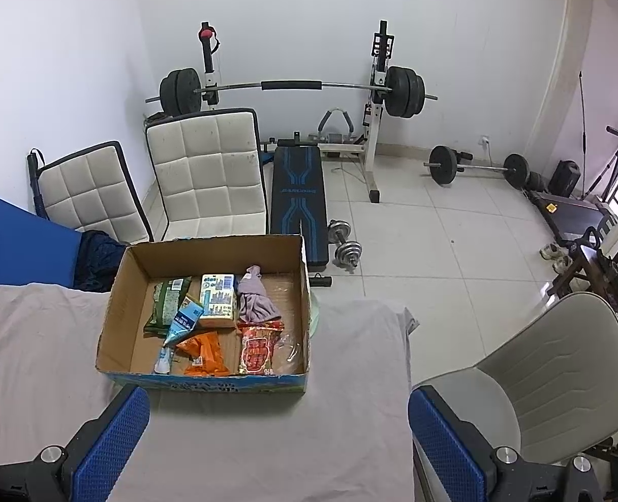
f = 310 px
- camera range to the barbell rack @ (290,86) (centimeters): 163.5
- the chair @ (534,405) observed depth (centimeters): 64.0
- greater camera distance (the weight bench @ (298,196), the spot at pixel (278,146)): spot at pixel (278,146)
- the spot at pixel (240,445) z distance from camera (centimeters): 41.3
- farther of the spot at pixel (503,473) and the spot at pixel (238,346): spot at pixel (238,346)
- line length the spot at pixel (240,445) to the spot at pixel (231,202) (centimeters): 92.7
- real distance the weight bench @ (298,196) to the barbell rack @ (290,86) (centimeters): 66.7
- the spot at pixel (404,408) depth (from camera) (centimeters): 46.8
